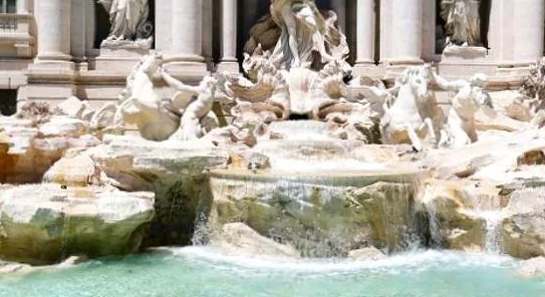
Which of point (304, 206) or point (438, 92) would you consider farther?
point (438, 92)

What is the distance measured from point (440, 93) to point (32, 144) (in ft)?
30.5

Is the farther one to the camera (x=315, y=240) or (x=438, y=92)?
(x=438, y=92)

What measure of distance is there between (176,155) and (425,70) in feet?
18.3

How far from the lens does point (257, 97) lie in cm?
1782

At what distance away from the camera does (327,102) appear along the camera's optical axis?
17.4 m

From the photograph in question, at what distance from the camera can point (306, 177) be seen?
12.2m

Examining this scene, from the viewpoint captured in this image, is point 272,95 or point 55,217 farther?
point 272,95

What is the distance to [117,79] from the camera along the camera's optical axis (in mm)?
18945

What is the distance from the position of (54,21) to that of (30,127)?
4630 mm

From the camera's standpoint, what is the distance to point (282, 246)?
12.3 meters

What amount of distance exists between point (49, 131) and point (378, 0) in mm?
9137

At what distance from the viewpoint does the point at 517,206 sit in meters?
12.0

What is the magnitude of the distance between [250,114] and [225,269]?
20.6ft

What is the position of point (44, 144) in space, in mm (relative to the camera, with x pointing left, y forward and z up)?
(4011, 14308, 76)

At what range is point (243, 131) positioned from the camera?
1543 centimetres

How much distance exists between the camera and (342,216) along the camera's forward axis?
40.2ft

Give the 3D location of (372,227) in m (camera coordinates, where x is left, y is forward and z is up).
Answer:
(-1.54, 12.41, -1.23)

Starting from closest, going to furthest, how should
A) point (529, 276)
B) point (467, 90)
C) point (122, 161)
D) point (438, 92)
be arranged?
point (529, 276) → point (122, 161) → point (467, 90) → point (438, 92)

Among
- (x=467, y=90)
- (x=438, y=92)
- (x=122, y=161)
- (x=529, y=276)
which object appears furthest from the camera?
(x=438, y=92)

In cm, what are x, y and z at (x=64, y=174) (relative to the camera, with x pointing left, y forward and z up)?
(354, 1382, -45)

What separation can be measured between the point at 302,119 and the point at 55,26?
19.9ft

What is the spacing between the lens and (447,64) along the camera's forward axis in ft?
64.5
